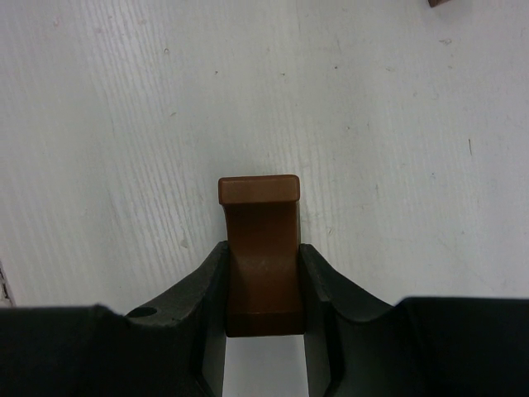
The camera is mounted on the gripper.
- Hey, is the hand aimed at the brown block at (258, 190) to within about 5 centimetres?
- Yes
